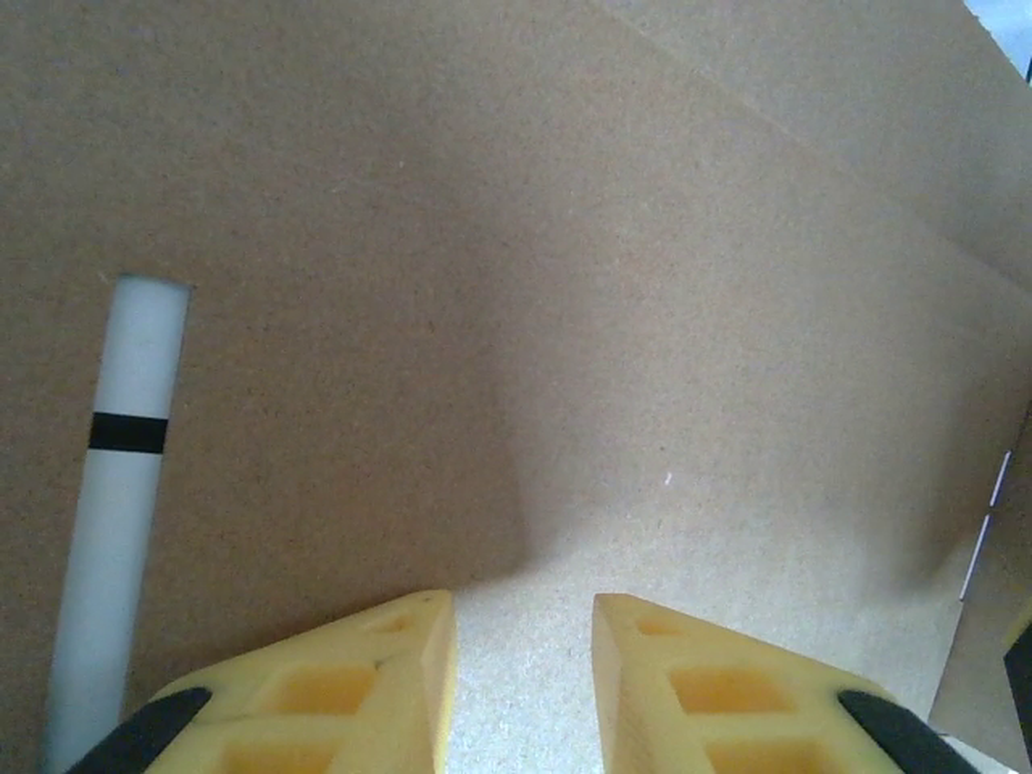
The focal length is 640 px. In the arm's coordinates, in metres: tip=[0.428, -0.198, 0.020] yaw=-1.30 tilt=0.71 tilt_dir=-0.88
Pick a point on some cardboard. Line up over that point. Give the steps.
Cardboard: at (550, 334)
Where the gripper would land: (484, 597)
Gap right in the image ≈ 0.013 m
Gap up in the image ≈ 0.041 m
Image right, in the arm's axes = (cos(yaw), sin(yaw)) = (cos(-1.30), sin(-1.30)) = (0.267, -0.964)
Image up, in the arm's axes = (-sin(yaw), cos(yaw)) = (0.964, 0.267)
Move = gap right × image right + gap up × image up = 0.013 × (0.267, -0.964) + 0.041 × (0.964, 0.267) = (0.043, -0.002) m
Target = tip + move = (0.428, -0.198) + (0.043, -0.002) = (0.471, -0.200) m
Distance to move = √(0.043² + (-0.002)²) = 0.043 m
Already lined up (within 0.02 m)? 0.043 ≥ 0.02, so no
